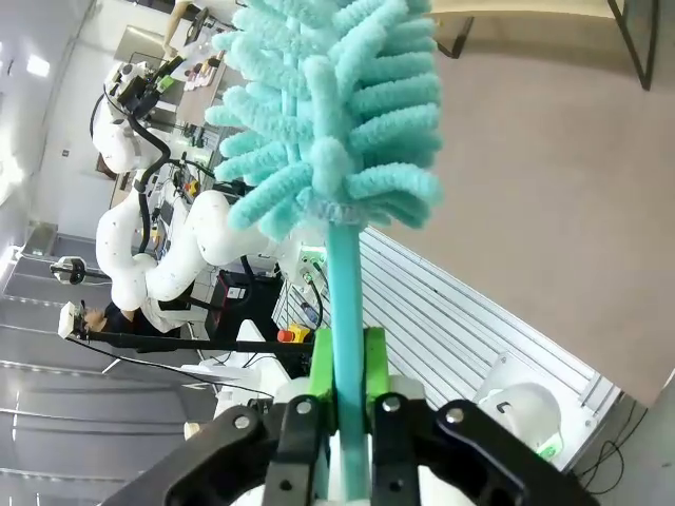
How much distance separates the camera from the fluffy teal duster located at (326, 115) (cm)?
Seen from the camera, the fluffy teal duster located at (326, 115) lies at a depth of 9 cm.
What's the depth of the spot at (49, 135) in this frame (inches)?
From the lens, the spot at (49, 135) is about 180 in away.
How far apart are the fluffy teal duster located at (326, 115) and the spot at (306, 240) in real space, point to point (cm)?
The real-world distance between the fluffy teal duster located at (326, 115) and the spot at (306, 240) is approximately 103 cm.
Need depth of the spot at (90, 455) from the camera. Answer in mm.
The range from the camera to the spot at (90, 455) is 2588 mm.
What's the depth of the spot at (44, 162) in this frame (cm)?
From where the picture was taken, the spot at (44, 162) is about 470 cm away.
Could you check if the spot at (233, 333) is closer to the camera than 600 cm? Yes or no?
Yes.
